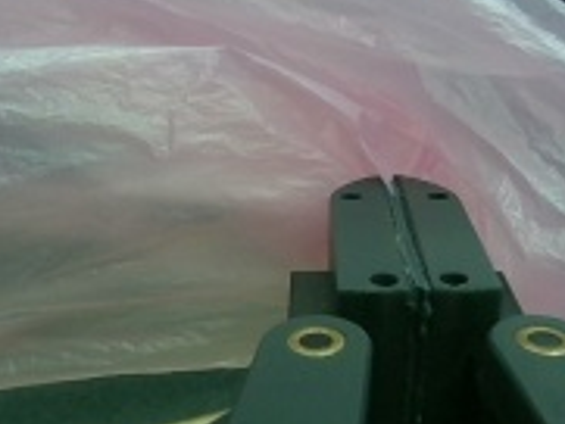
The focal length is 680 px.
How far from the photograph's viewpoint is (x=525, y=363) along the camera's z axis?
0.07m

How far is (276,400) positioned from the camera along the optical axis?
65 mm

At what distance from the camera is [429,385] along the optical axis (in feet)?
0.28

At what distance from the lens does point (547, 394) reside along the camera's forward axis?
64mm

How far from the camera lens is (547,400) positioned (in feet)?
0.21

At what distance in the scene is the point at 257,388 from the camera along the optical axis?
67 millimetres

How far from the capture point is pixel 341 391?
66 mm

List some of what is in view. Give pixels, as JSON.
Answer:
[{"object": "pink film", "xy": [142, 135]}]

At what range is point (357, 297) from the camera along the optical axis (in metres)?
0.08
